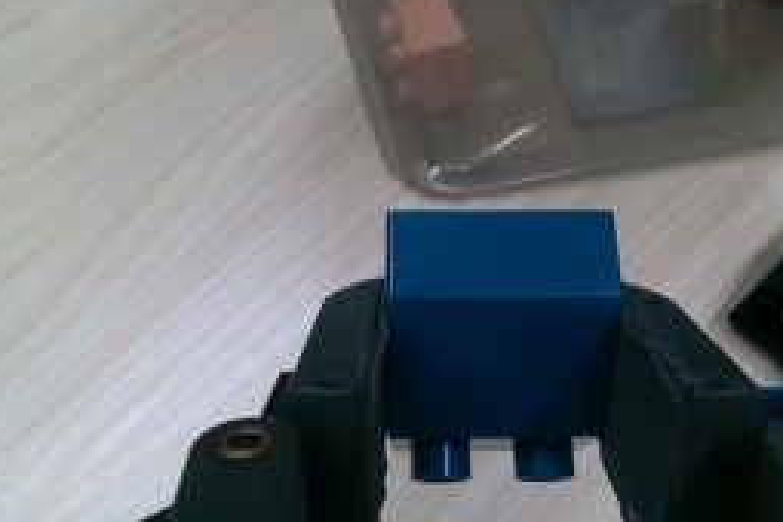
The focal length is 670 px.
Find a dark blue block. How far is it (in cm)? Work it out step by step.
Pixel: (502, 317)
Endpoints: (505, 213), (505, 437)
Size in pixels = 437 − 213 = 224 px
Real size ≈ 3.4 cm
Depth = focal length × real size / size in pixels = 670 × 3.4 / 224 = 10.2 cm
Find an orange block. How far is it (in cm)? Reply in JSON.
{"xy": [428, 38], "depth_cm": 16.2}
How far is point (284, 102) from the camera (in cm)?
26.4
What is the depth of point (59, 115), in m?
0.268
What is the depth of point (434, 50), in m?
0.167
